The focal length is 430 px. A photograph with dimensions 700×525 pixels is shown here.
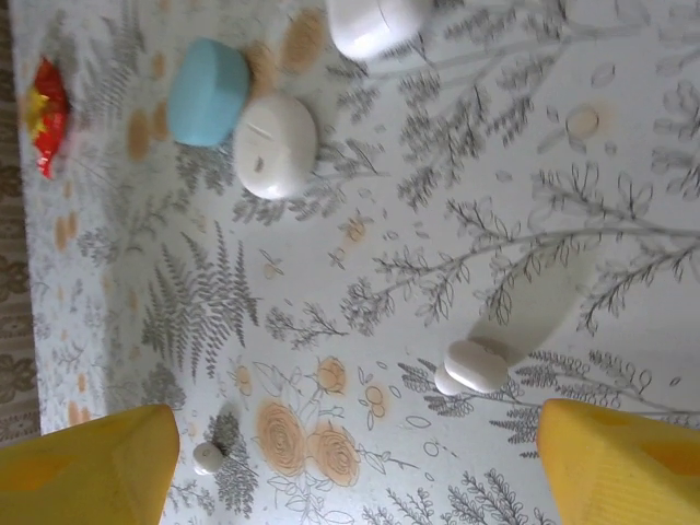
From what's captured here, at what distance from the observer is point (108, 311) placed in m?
0.384

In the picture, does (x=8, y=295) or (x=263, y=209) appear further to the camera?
(x=8, y=295)

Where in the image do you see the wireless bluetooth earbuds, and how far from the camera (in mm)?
(473,366), 139 mm

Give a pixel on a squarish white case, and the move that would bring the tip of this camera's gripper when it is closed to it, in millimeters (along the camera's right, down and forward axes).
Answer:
(372, 22), offset (6, -123, 62)

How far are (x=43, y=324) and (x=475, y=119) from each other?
0.585 meters

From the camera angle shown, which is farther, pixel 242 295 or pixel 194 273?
pixel 194 273

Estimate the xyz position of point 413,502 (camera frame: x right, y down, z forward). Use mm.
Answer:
(25, 99, 174)

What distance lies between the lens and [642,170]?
0.119 m

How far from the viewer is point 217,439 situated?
272mm

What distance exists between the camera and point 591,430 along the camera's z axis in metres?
0.075

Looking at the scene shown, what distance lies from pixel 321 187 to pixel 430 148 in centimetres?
6.0

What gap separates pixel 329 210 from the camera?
19.9cm

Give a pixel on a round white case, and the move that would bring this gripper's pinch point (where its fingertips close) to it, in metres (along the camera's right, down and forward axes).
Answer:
[276, 146], offset (-0.036, -0.087, 0.097)

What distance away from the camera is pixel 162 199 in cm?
30.7

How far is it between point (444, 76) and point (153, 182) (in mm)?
241

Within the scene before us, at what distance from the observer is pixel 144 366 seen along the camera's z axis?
0.338 meters

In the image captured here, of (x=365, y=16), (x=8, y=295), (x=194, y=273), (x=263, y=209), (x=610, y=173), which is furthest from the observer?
(x=8, y=295)

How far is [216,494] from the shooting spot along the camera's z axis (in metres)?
0.276

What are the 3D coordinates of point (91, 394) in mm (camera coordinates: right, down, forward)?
(-262, 132, 423)

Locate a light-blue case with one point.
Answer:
(208, 92)

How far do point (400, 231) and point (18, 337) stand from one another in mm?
677
